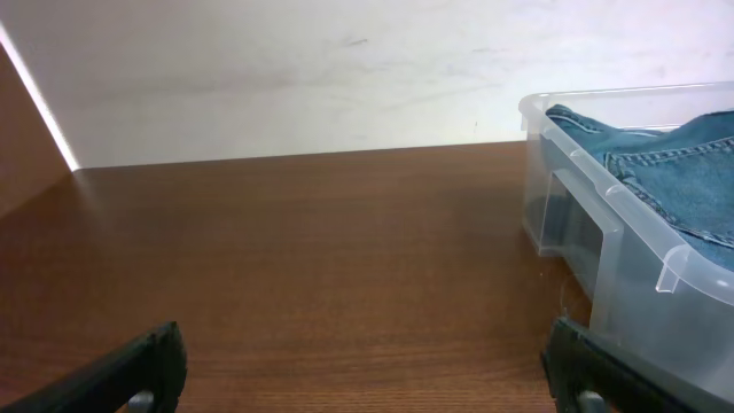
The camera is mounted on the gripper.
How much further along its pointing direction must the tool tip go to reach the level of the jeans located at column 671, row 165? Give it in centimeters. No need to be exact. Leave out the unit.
21

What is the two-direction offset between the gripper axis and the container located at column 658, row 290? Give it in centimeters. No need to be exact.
14 to the right and 4 down

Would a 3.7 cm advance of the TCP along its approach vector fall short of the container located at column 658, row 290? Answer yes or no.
yes

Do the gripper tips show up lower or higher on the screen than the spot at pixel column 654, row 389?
higher

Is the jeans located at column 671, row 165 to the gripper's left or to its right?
right

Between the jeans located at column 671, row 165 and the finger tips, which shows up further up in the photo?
the jeans located at column 671, row 165

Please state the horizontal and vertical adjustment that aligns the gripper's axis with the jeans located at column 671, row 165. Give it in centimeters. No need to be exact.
24 to the right and 3 down

